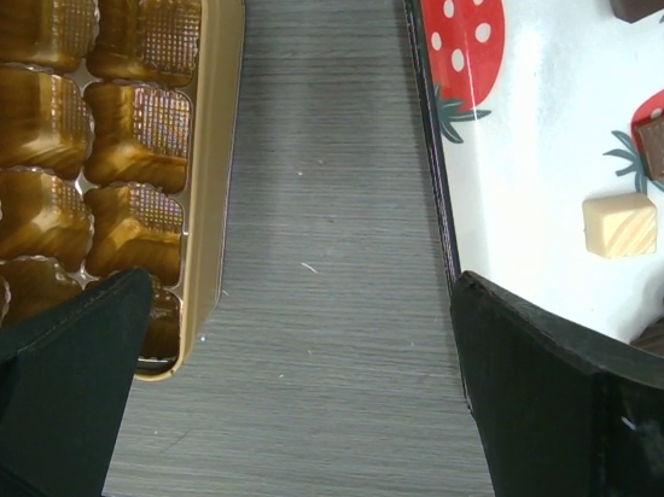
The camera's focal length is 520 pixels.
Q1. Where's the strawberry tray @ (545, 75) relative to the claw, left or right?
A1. right

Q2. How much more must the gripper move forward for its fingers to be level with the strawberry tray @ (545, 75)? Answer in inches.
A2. 4.5 inches

